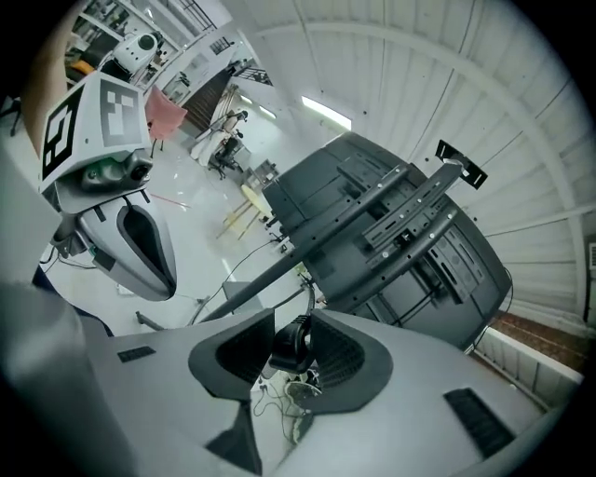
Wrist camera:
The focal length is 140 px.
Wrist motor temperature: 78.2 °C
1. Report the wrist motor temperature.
78.2 °C
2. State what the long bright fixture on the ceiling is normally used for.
It is normally used to light the room.
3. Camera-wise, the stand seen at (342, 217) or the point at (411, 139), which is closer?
the stand seen at (342, 217)
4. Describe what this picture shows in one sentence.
A fisheye view past a gripper's grey jaws shows a tilted workshop-like room with the back of a large dark screen on a stand, a second grey device with black-and-white markers, and a white robot in the background.
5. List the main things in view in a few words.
Gripper jaws, mounted screen, marker-covered device, white robot, yellow stool, cables, ceiling lights
